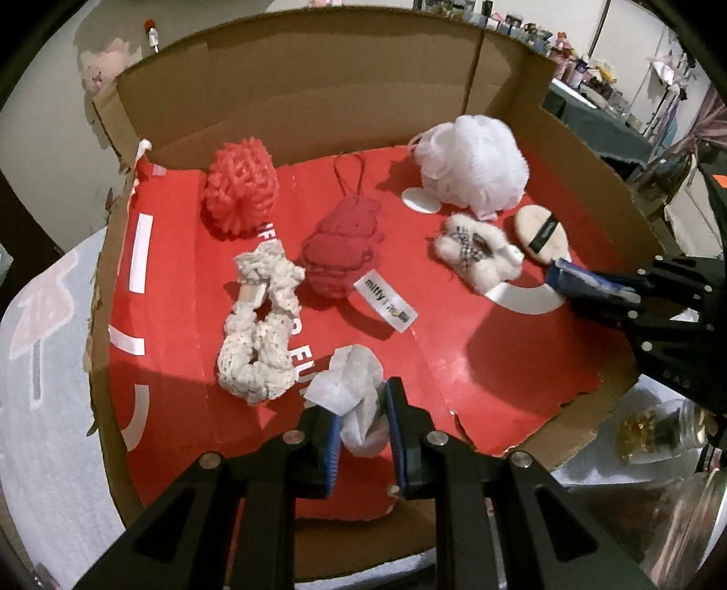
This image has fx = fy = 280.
Input: Which of the crumpled white tissue at (x=350, y=386) or the white bath pouf at (x=473, y=164) is the shorter distance from the camera?
Output: The crumpled white tissue
Input: Which of the fluffy bunny clip at (x=473, y=254) or point (x=475, y=428) is the shorter distance from the camera?
Output: Point (x=475, y=428)
Input: Which of the cream crochet scrunchie at (x=259, y=336) or the cardboard box at (x=318, y=86) is the shorter distance from the camera?
Output: The cream crochet scrunchie
Input: Which of point (x=273, y=344) or point (x=411, y=239) is the shorter distance from the camera?
Output: Point (x=273, y=344)
Input: Which of point (x=365, y=525) or point (x=587, y=376) is the shorter distance from the camera?
Output: Point (x=365, y=525)
